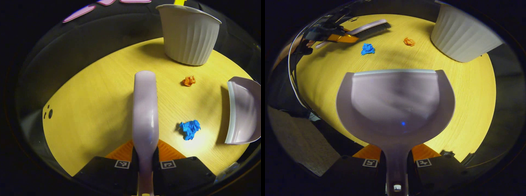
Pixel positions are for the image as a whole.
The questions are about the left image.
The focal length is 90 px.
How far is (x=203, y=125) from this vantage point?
126 millimetres

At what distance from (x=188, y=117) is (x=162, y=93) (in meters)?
0.085

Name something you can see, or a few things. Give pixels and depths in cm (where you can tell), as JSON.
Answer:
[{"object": "pale lilac broom", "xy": [145, 108], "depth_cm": 12.5}, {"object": "dustpan", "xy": [243, 111]}, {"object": "yellow worktop", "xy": [92, 108], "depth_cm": 21.4}, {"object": "orange scrap", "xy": [189, 80], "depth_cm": 17.1}, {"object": "blue paper scrap", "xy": [190, 129], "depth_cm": 12.6}, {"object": "white ribbed garbage bin", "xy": [189, 35]}]

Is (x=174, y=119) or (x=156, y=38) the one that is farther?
(x=156, y=38)

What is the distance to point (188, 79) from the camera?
170mm

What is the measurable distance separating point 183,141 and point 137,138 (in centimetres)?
9.9

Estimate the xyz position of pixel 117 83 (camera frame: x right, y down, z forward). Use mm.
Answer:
(-36, -46, 234)

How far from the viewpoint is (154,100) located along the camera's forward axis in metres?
0.131

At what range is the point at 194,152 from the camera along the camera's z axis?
4.08 inches

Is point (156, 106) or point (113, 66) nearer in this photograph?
point (156, 106)

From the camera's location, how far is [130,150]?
0.343 ft

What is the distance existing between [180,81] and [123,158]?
0.726ft

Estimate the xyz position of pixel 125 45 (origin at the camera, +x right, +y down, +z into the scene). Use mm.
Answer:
(-34, -265, 325)

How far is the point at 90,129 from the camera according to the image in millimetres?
187

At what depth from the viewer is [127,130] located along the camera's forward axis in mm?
167

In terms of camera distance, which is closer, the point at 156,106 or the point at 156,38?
the point at 156,106

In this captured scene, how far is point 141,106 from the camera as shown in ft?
0.418

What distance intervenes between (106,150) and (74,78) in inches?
13.14
